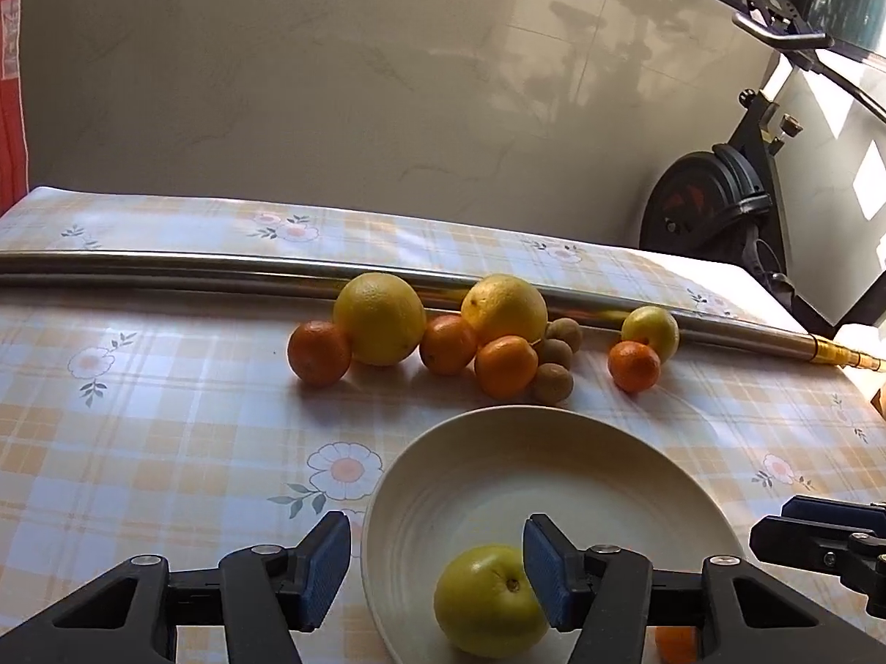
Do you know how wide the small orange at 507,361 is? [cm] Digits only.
4.0
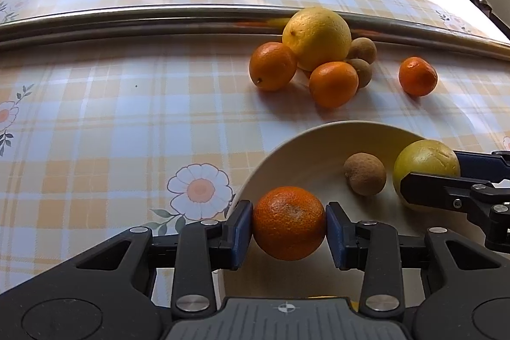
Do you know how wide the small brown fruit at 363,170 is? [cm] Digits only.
2.5
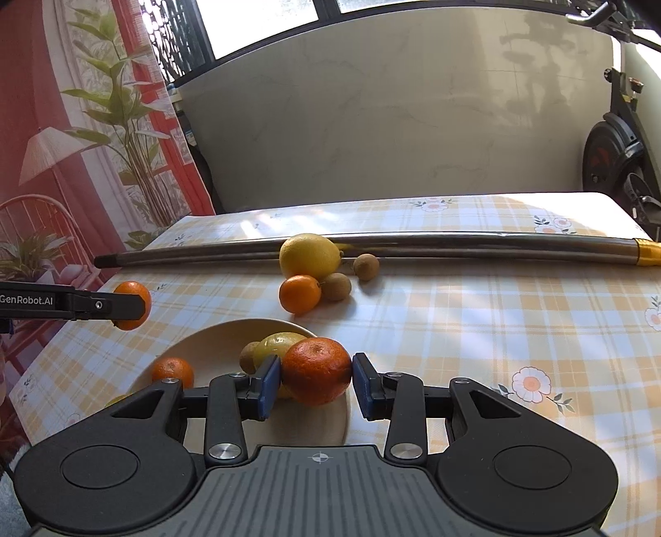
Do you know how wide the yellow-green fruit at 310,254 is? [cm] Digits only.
4.2
